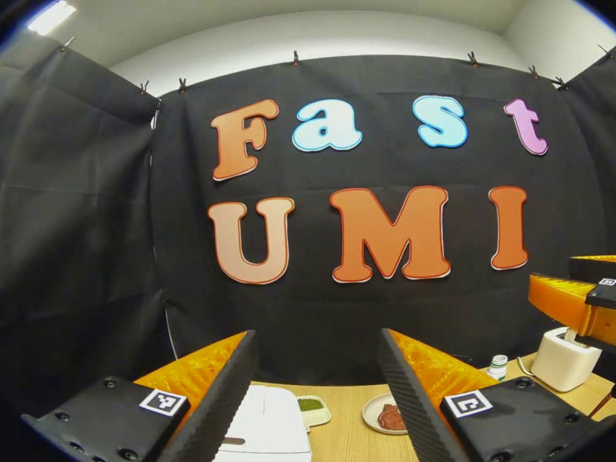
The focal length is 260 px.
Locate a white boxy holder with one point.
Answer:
[562, 359]

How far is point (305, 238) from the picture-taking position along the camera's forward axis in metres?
0.814

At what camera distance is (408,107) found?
753 mm

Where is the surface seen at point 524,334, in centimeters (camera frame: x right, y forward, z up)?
(70.7, 56.5, -39.4)

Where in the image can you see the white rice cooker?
[263,442]

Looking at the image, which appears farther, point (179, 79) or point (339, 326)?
point (179, 79)

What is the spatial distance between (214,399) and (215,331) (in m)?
0.972

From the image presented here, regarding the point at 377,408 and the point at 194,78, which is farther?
the point at 194,78

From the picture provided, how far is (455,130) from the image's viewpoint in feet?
2.284

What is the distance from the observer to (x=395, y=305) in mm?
713

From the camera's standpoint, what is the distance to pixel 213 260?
92.1 centimetres

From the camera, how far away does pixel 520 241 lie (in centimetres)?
60.4

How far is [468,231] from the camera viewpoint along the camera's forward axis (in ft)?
2.178

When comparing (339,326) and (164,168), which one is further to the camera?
(164,168)

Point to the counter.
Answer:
[351, 453]

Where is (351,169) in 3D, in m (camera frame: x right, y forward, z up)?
(0.136, 0.792, 0.221)

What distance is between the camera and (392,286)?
721 mm

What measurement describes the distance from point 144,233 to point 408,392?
1096 millimetres

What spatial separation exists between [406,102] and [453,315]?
81.8cm

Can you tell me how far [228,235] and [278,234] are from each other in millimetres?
199
